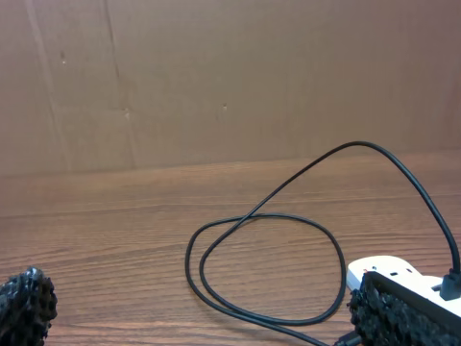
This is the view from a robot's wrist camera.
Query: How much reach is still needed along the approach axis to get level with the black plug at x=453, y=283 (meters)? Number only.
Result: 0.105
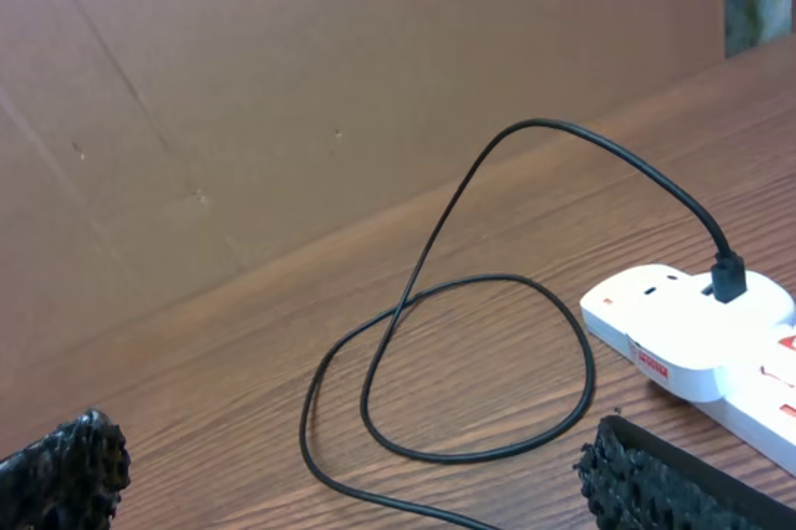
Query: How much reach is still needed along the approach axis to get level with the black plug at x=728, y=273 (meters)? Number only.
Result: 0.132
